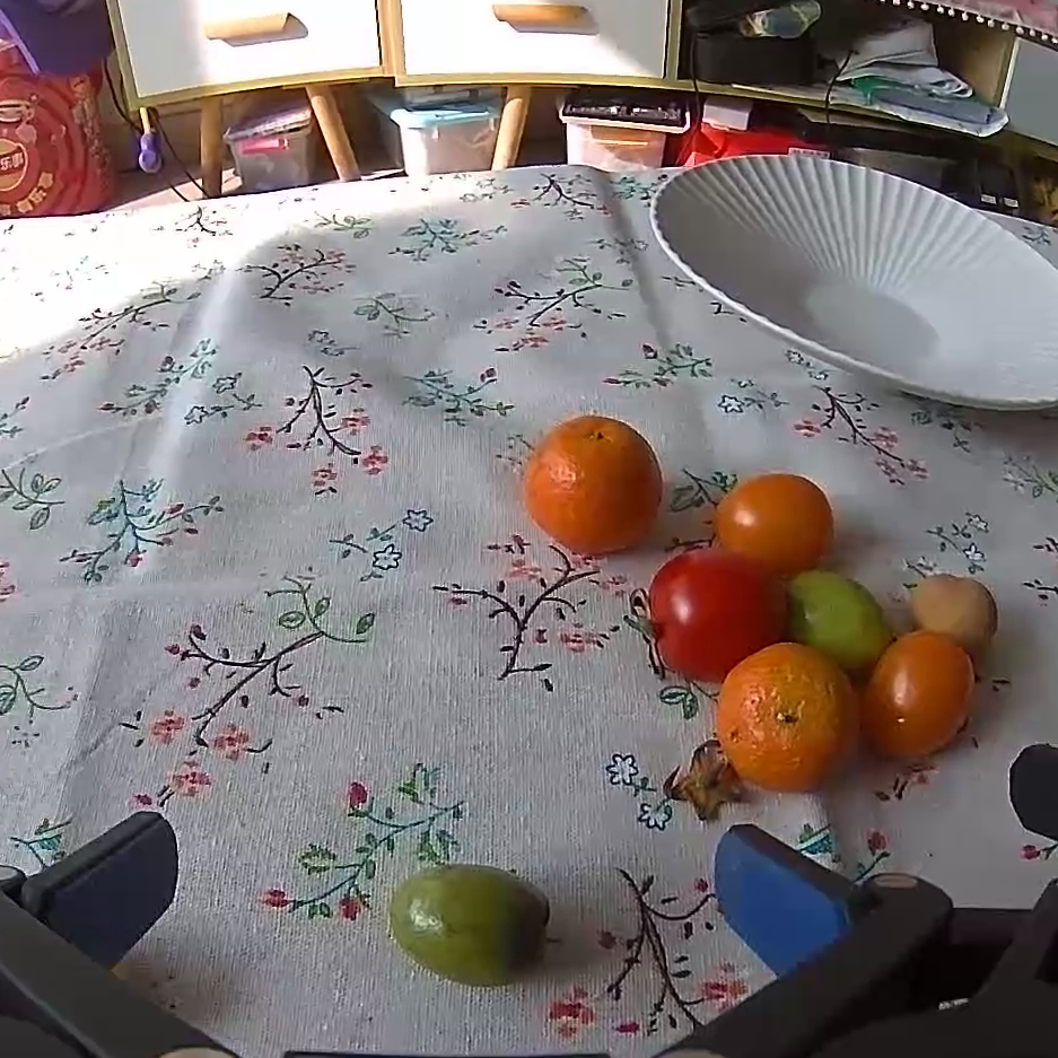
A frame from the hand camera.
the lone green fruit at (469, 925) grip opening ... 35 millimeters
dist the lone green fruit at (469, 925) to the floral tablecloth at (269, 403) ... 211 millimeters
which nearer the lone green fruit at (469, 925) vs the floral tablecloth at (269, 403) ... the lone green fruit
